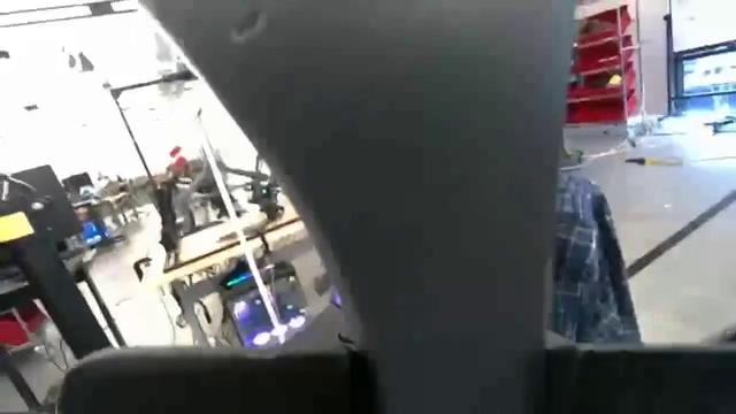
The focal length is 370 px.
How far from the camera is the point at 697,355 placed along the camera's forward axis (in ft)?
0.20

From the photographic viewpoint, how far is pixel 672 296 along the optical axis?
1.89 metres

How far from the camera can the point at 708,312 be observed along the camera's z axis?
5.710 ft
